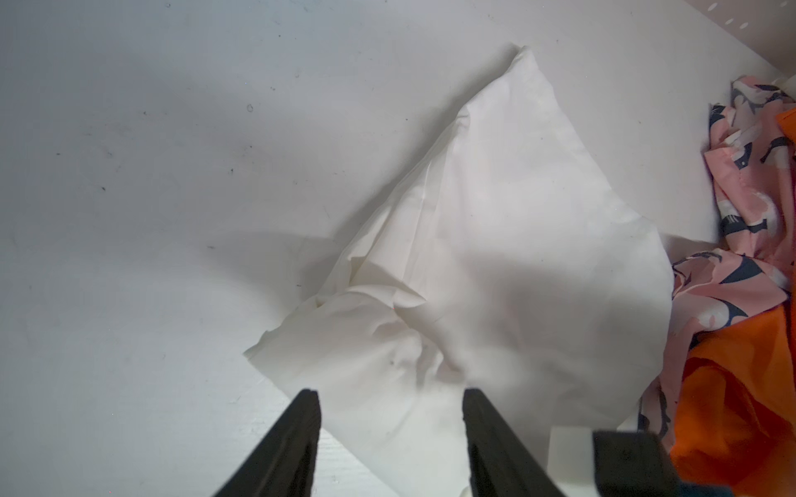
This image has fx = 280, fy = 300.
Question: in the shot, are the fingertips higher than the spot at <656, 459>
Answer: Yes.

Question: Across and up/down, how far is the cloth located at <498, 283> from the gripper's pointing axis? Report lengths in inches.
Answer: The in-plane displacement from the gripper axis to the cloth located at <498, 283> amounts to 3.9 in to the right and 2.4 in down.

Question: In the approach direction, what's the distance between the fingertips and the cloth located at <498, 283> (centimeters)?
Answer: 15.6 cm.

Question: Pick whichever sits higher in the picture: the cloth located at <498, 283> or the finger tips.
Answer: The cloth located at <498, 283> is higher in the picture.

